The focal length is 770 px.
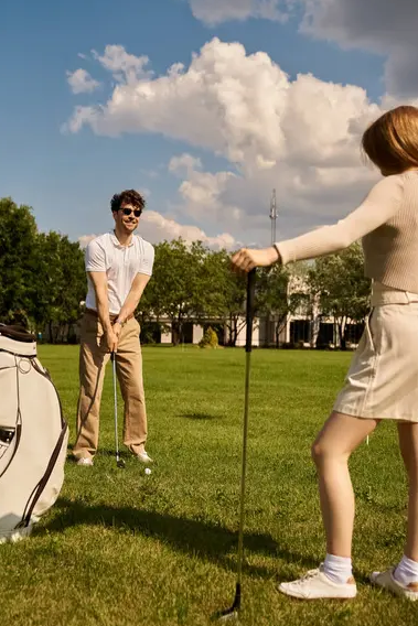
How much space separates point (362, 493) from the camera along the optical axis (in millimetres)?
6982

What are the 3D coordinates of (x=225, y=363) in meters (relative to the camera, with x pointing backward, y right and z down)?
(-35.28, 0.76, 2.30)

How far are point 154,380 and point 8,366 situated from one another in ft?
56.3

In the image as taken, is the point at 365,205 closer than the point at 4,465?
Yes

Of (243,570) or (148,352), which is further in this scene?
(148,352)

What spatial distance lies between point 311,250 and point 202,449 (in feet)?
21.3

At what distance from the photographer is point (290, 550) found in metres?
5.03

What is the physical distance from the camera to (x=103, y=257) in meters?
8.08

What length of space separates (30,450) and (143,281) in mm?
3536

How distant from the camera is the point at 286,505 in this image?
6.40 m

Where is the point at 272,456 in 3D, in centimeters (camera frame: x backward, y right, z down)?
(-936, 78, 175)

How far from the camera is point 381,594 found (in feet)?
13.8

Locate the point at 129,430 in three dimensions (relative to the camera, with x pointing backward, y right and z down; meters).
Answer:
(-8.63, -0.89, 1.31)

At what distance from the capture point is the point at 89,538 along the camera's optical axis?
5175 millimetres

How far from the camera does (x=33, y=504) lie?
16.6 feet

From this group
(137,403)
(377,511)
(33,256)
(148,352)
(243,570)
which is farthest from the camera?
(33,256)

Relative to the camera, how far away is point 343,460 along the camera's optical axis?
4008mm

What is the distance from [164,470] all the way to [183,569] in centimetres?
343

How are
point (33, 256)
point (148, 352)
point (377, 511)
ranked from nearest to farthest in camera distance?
point (377, 511) < point (148, 352) < point (33, 256)

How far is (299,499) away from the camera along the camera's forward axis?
21.8 ft

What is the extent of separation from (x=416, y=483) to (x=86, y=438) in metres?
4.84

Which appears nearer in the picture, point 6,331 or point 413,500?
point 413,500

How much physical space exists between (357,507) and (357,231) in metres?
3.39
